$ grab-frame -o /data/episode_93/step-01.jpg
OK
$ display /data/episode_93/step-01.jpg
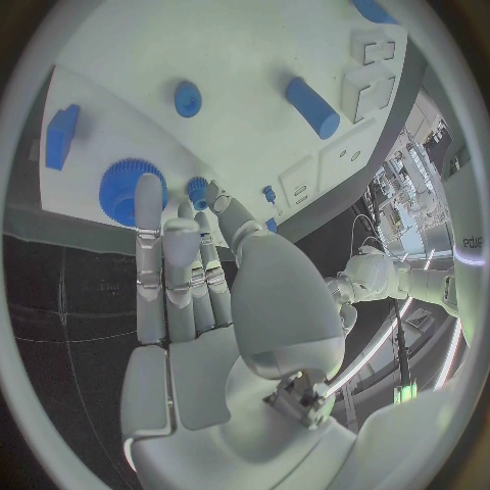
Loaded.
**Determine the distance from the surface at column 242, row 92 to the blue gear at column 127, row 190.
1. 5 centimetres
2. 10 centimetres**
2

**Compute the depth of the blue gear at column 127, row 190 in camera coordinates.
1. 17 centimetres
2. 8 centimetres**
2

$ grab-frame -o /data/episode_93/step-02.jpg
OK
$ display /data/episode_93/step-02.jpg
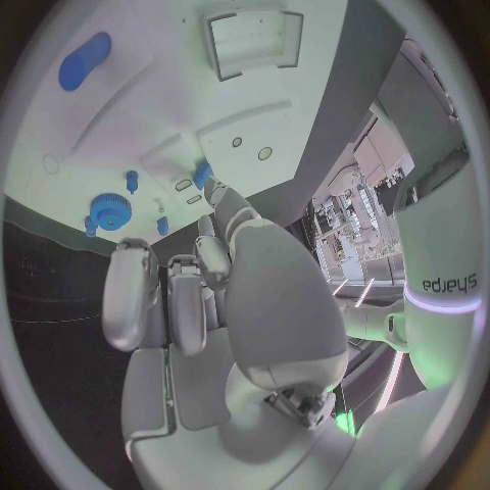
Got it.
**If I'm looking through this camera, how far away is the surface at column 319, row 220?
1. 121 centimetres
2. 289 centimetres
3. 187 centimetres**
2

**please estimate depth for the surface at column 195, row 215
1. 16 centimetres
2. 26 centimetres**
2

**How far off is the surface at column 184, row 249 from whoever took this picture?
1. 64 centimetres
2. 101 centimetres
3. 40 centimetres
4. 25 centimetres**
3

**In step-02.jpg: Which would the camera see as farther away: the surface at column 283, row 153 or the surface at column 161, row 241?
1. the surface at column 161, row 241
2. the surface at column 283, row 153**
1

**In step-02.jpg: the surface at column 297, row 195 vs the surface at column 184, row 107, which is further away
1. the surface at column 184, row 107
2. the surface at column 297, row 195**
2

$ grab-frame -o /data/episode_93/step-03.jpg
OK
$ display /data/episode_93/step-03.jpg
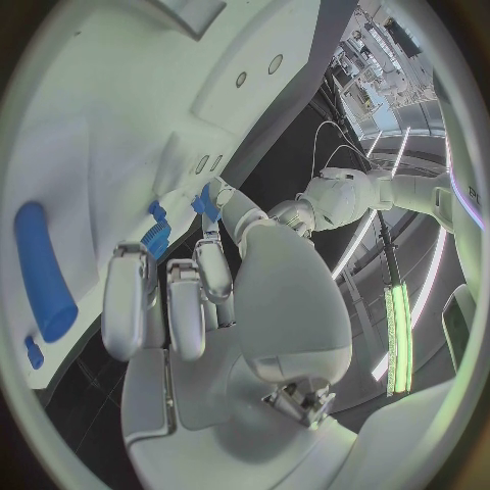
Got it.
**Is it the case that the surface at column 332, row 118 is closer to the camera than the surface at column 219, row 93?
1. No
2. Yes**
1

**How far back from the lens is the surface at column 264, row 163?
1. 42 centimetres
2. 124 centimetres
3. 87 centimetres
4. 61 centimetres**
4

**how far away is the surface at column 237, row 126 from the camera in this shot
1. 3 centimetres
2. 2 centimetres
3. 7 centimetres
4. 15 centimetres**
4

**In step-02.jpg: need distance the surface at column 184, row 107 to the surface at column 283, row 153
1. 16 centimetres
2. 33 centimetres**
1

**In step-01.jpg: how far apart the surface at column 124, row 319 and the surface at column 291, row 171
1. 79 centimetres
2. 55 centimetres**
1

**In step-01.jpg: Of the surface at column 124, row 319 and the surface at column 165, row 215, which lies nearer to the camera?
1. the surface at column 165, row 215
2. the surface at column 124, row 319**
1

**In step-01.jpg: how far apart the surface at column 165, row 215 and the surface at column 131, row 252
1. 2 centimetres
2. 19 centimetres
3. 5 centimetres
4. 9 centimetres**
4

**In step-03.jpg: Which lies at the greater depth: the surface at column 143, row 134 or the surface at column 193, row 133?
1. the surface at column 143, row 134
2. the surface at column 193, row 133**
2

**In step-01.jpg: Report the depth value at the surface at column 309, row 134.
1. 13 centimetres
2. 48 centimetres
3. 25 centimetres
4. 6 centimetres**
1

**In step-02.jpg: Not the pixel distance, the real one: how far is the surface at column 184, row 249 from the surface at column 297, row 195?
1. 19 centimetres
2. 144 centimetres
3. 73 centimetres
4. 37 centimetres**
4

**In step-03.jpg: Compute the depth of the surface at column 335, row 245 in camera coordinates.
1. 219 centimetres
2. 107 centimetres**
2

